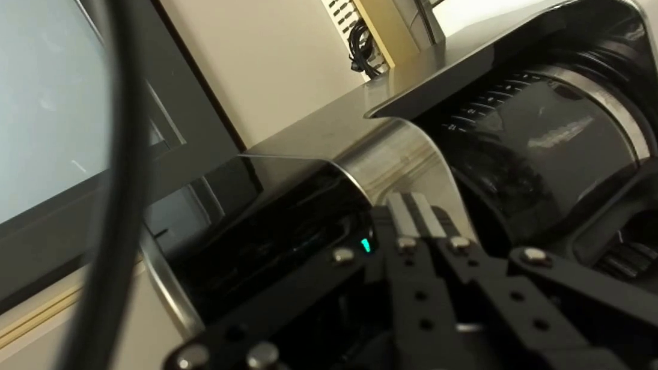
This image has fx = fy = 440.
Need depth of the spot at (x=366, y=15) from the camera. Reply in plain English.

The depth of the spot at (x=366, y=15) is 569 millimetres.

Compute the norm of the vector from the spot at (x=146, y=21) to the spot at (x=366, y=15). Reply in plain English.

The spot at (x=366, y=15) lies at a distance from the spot at (x=146, y=21) of about 269 millimetres.

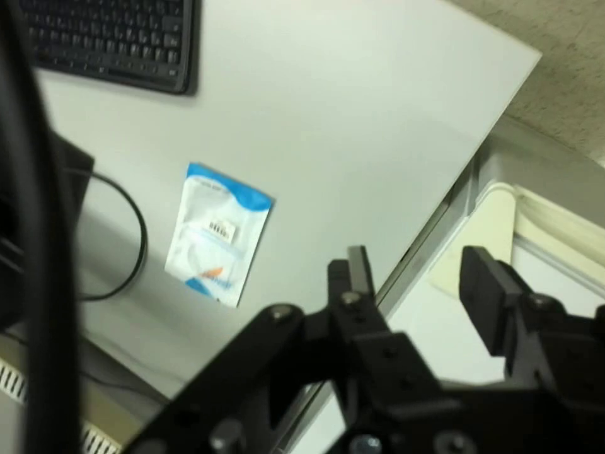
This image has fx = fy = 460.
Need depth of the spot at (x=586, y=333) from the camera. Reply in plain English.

The depth of the spot at (x=586, y=333) is 105 millimetres.

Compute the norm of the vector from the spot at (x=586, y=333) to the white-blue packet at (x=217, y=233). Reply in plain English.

The white-blue packet at (x=217, y=233) lies at a distance from the spot at (x=586, y=333) of about 483 millimetres.

